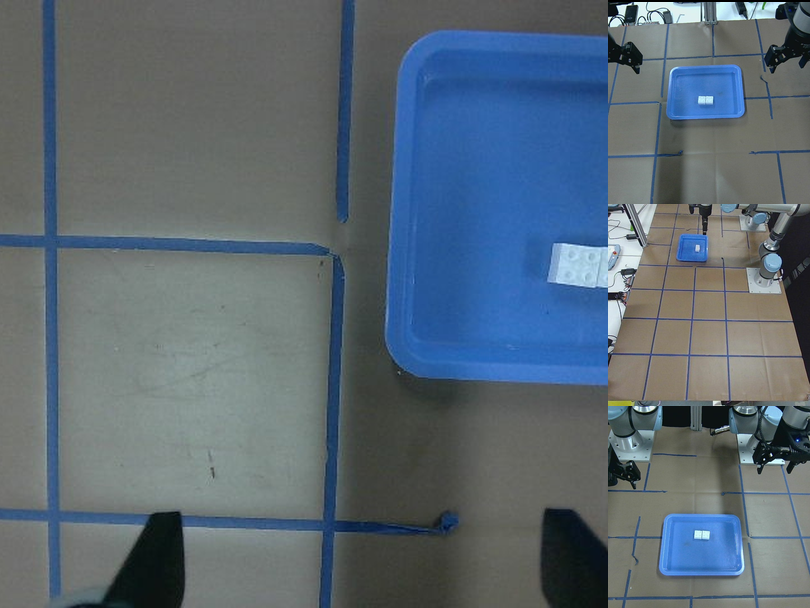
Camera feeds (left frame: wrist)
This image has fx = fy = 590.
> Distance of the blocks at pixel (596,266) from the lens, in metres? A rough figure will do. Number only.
0.46
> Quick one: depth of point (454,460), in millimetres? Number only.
500
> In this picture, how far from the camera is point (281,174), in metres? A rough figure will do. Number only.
0.48
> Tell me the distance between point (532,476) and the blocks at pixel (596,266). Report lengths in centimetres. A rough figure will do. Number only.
19
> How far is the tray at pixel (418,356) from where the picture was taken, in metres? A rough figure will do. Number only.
0.46
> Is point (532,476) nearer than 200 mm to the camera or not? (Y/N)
N
